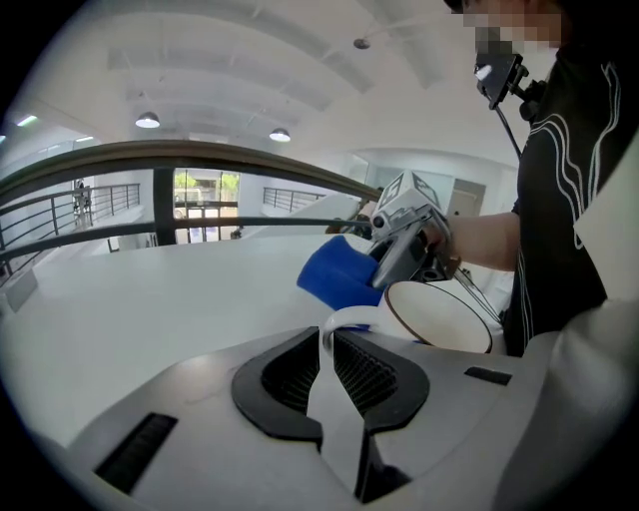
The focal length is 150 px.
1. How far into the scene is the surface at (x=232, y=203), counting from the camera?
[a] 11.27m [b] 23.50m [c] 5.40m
c
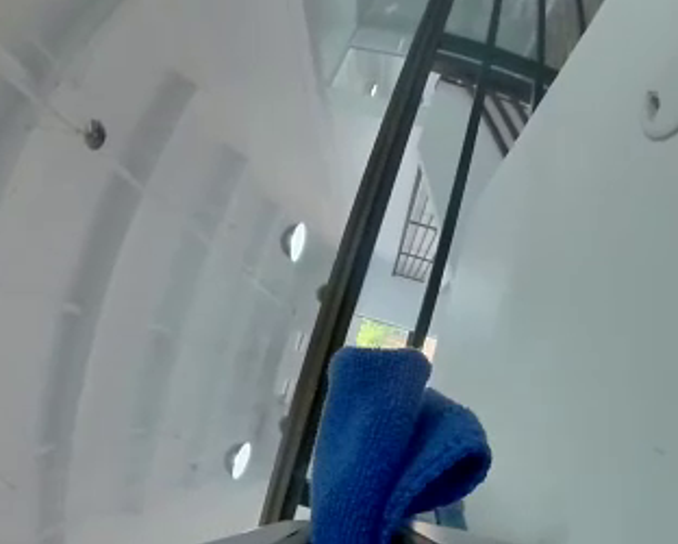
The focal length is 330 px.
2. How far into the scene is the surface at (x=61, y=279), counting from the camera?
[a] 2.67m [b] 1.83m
a
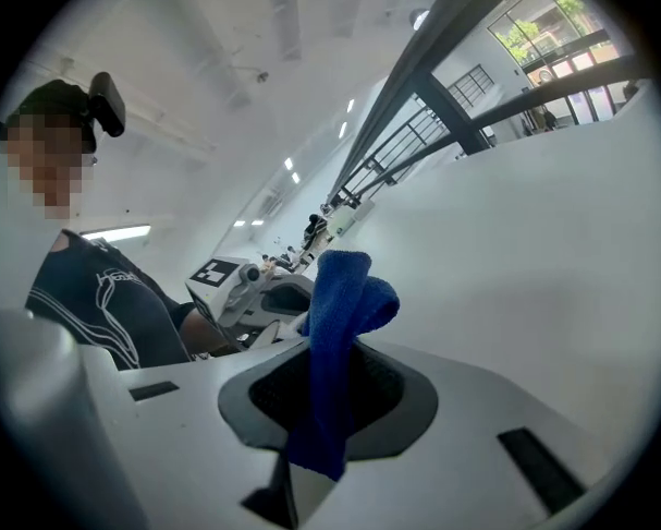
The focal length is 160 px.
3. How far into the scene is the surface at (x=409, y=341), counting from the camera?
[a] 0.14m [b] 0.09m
a
